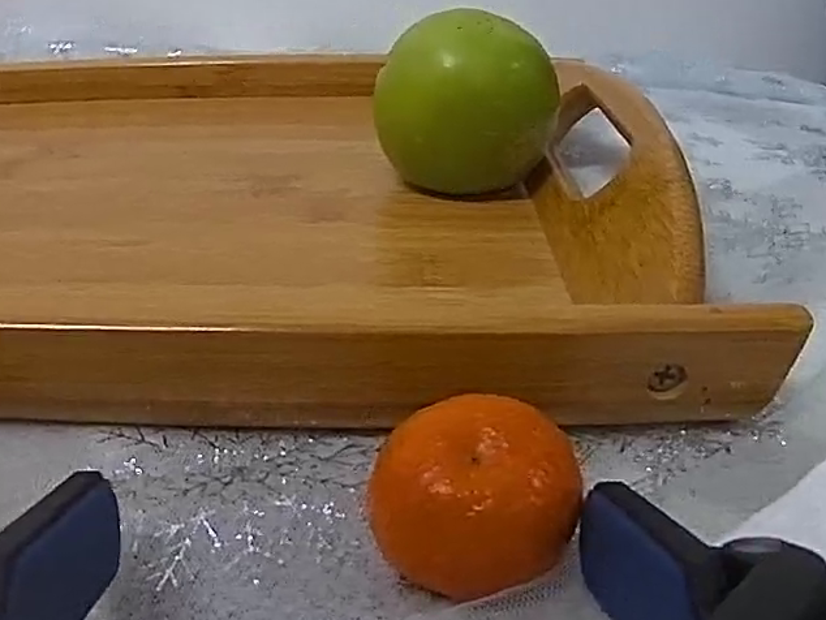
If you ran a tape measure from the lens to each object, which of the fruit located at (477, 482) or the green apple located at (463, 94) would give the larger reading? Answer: the green apple
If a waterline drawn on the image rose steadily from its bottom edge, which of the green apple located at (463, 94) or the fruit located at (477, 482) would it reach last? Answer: the green apple
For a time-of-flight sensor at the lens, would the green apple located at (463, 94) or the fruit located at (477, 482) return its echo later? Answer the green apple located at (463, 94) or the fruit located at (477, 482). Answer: the green apple
